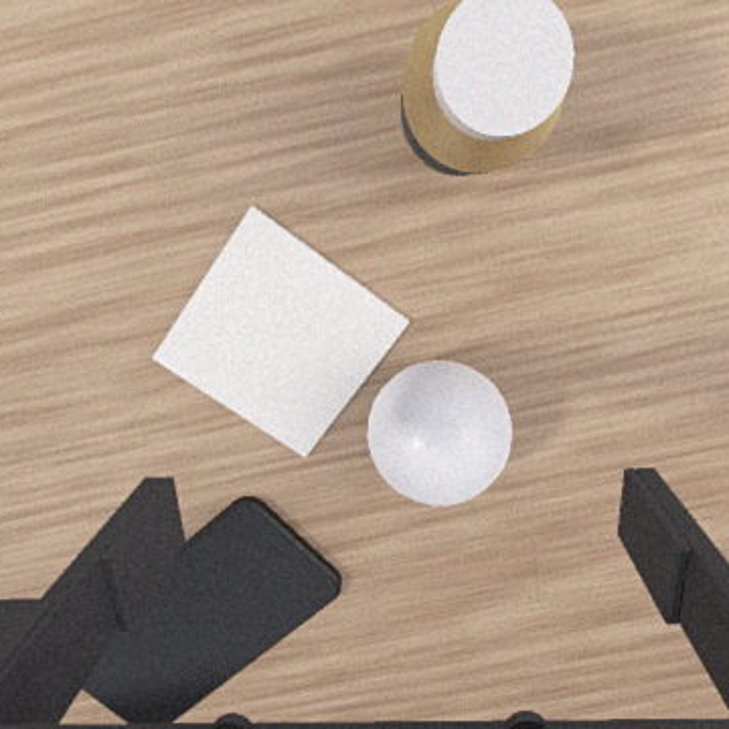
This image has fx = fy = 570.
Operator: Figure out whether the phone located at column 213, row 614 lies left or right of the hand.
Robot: left
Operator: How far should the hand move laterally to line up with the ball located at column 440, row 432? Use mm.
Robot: right by 13 millimeters
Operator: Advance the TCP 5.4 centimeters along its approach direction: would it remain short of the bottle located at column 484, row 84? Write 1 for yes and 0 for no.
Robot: 0
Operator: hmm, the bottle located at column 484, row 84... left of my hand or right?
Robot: right
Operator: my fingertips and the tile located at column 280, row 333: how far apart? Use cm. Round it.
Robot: about 13 centimeters
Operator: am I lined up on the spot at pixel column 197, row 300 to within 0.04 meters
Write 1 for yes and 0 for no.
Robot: 0
